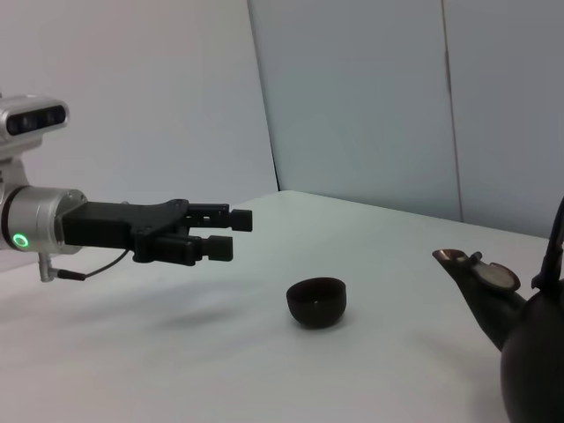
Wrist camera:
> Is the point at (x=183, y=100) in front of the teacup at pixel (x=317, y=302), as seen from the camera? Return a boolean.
False
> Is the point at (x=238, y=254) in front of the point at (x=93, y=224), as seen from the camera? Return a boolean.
False
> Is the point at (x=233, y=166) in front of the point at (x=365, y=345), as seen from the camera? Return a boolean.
False
